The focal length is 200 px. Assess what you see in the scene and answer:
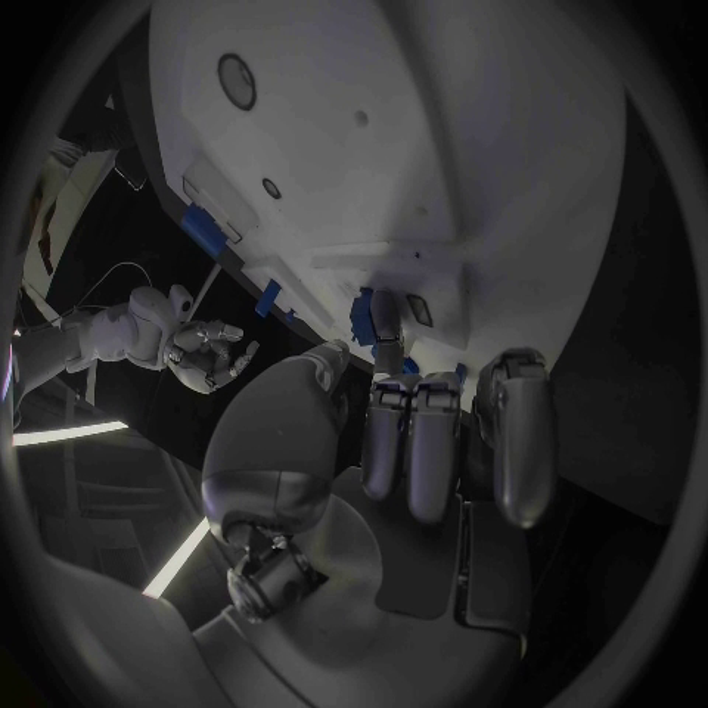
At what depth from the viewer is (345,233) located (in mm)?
92

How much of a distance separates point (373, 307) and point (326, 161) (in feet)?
0.226

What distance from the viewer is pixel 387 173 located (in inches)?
2.14

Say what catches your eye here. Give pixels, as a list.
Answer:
- board (444,134)

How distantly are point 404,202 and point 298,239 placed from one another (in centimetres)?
8.4

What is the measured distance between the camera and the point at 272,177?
0.083 metres

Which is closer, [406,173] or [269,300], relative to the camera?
[406,173]

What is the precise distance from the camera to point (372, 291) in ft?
0.404

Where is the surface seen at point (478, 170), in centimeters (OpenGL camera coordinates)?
(3.6, 4.4, -4.3)

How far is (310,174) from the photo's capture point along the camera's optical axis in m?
0.071

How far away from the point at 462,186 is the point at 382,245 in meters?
0.051

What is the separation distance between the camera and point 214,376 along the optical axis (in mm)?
297

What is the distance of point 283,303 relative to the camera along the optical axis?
0.952ft

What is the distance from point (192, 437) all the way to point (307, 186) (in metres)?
1.279

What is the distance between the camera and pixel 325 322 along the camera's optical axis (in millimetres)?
251

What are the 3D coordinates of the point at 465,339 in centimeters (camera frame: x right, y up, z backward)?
(6.1, 0.6, -10.4)

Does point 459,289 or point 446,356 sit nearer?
point 459,289
